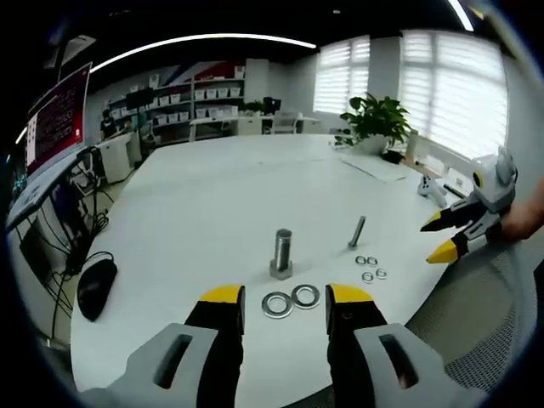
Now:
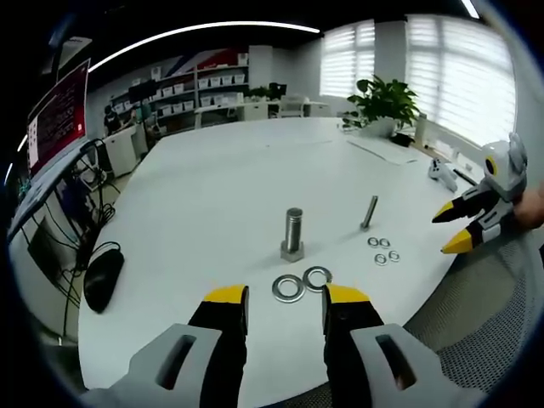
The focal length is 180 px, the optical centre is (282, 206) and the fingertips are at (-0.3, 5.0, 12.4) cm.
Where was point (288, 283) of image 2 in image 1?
[277, 300]
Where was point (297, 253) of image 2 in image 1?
[286, 272]
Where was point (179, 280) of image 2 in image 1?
[171, 291]
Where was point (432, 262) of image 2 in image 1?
[418, 275]
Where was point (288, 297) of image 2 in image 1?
[277, 313]
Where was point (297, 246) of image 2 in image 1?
[286, 265]
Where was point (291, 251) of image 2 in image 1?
[280, 269]
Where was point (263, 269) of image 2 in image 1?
[253, 285]
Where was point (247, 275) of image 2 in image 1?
[241, 282]
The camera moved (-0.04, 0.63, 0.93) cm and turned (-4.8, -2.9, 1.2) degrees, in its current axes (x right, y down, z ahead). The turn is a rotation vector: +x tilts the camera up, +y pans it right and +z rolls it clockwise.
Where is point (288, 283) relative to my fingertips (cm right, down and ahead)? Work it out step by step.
In image 1: (277, 300)
Lens distortion: small
With the camera's turn undone = (277, 300) rotated by (4.8, 2.9, -1.2) degrees = (288, 282)
Shift in y = 282 - 283 = -1 px, too small to triangulate
Estimated depth ≈ 19.4 cm
Right of the camera ≈ 0.7 cm
Down from the camera ≈ 8.8 cm
Offset = (right, down, depth) - fingertips = (0.7, 8.8, 19.4) - (-0.3, 5.0, 12.4) = (1.0, 3.8, 7.0) cm
If I closed now, would that point be between the fingertips? no
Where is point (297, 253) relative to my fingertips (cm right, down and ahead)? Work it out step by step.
In image 1: (286, 272)
Lens distortion: small
With the camera's turn undone = (286, 272) rotated by (4.8, 2.9, -1.2) degrees = (296, 255)
Shift in y = 255 - 253 = 2 px, too small to triangulate
Estimated depth ≈ 21.9 cm
Right of the camera ≈ 1.9 cm
Down from the camera ≈ 5.9 cm
Offset = (right, down, depth) - fingertips = (1.9, 5.9, 21.9) - (-0.3, 5.0, 12.4) = (2.2, 0.9, 9.5) cm
If I closed now, would that point be between the fingertips? no
